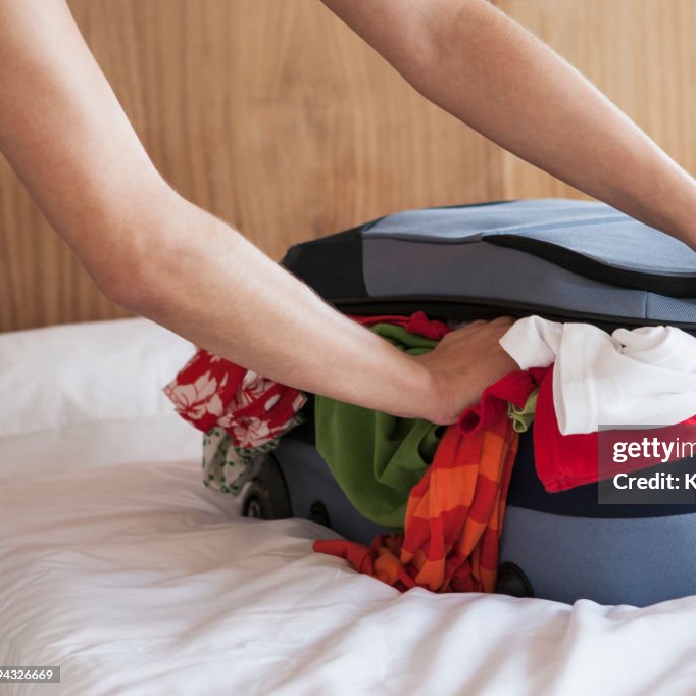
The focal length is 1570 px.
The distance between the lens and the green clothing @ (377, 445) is 1203 mm.
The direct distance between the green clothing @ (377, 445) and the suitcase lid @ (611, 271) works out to 230 mm.
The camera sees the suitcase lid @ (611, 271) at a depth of 1123 mm.
